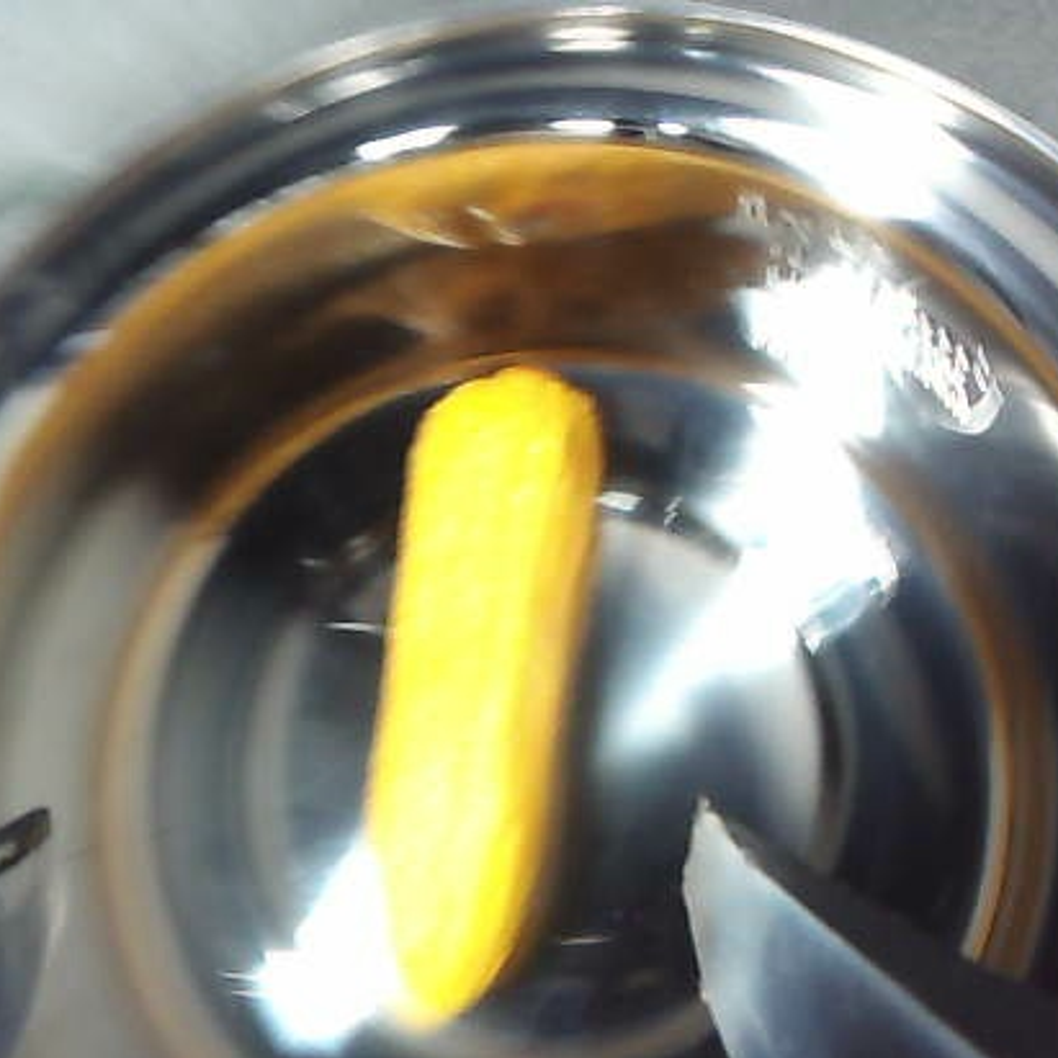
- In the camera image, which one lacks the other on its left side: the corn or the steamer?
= the corn
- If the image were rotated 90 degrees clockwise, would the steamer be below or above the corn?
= below
